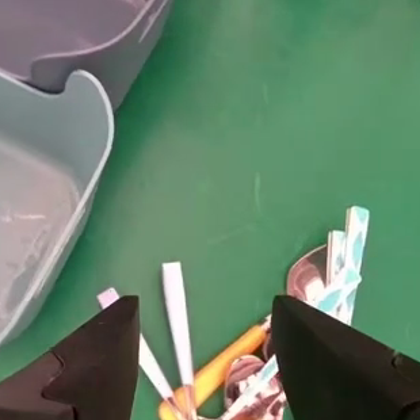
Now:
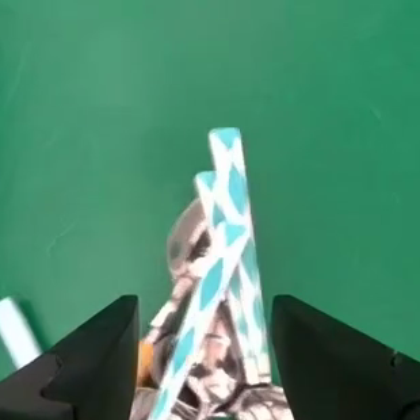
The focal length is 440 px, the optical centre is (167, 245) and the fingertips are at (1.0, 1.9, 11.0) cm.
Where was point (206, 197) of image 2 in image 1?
[335, 247]
